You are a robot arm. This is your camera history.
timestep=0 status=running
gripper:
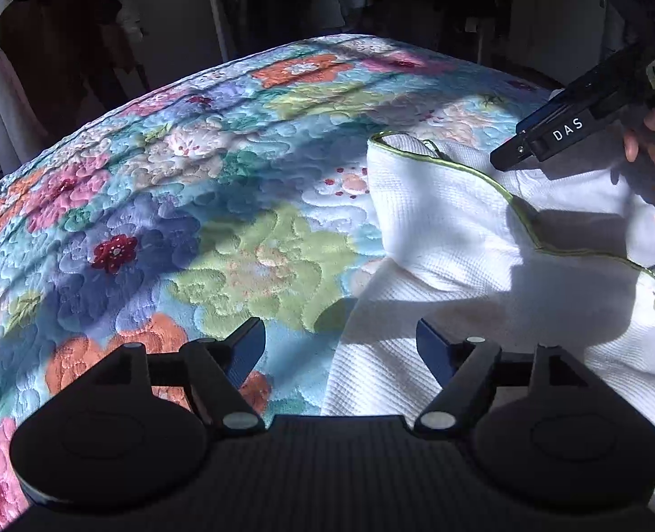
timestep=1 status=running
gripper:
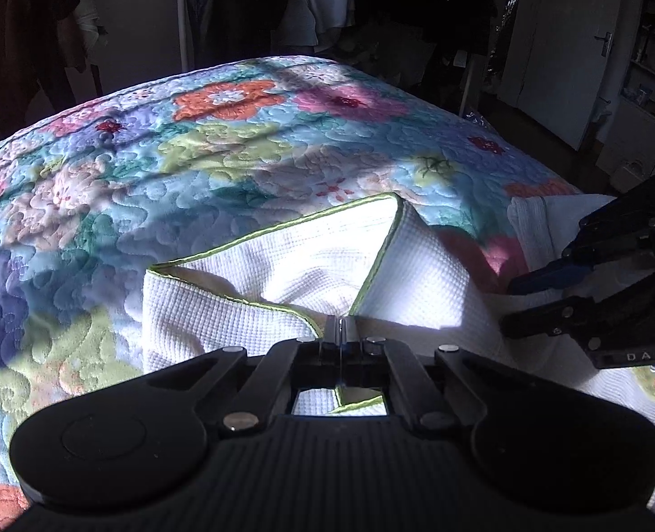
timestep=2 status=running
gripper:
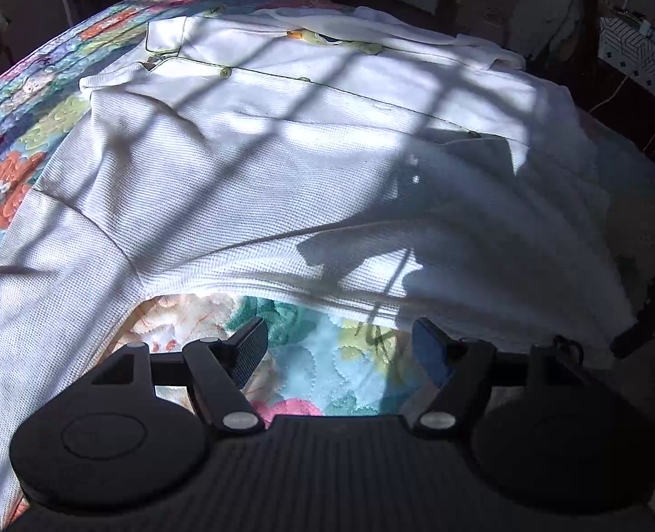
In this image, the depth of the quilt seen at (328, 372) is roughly 212 millimeters.
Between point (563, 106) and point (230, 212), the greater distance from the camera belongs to point (563, 106).
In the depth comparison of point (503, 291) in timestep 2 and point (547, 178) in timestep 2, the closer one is point (503, 291) in timestep 2.
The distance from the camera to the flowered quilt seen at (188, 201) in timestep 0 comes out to 279 millimeters.
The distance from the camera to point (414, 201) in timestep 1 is 272 millimeters.
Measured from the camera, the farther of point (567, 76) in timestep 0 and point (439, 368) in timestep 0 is point (567, 76) in timestep 0.
